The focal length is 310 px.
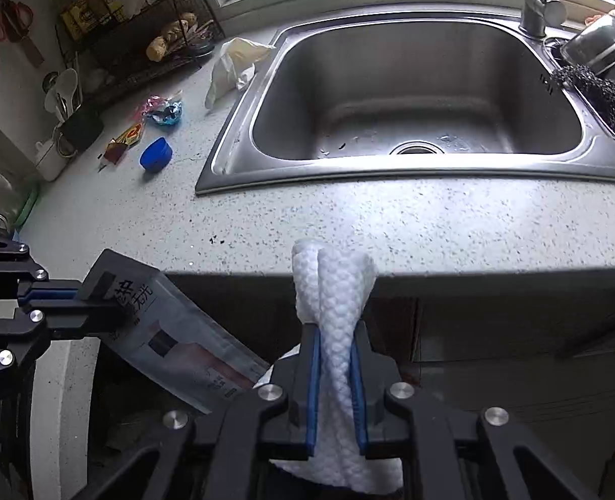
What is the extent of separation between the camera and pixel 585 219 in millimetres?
174

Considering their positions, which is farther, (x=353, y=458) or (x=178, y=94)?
(x=178, y=94)

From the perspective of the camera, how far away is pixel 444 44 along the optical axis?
414 millimetres

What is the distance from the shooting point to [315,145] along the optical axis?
54.4 centimetres

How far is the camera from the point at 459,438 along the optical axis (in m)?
0.061

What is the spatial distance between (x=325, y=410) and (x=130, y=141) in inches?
19.47

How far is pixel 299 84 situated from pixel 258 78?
0.117 meters

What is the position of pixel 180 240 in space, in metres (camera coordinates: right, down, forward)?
(-0.124, -0.009, 0.282)

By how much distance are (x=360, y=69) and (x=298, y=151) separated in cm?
21.2

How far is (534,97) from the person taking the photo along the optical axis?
324mm

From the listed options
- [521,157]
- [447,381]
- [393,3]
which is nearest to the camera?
[521,157]

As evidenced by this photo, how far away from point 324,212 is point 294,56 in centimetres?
35.6

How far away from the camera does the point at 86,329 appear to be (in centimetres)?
11.3

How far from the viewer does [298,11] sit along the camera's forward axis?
48.8 cm

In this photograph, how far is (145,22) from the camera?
48.4 cm

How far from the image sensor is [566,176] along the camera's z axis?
193mm

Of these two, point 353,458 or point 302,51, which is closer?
point 353,458

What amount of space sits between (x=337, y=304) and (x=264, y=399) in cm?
5.3

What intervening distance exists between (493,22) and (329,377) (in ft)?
1.918

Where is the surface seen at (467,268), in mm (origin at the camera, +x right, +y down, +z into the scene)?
(110, 13, 192)

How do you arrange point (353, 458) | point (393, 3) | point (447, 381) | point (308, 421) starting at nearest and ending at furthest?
point (308, 421), point (353, 458), point (393, 3), point (447, 381)

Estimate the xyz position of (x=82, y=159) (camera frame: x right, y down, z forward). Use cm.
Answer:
(-46.5, -18.3, 48.9)

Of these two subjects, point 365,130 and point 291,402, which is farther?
point 365,130
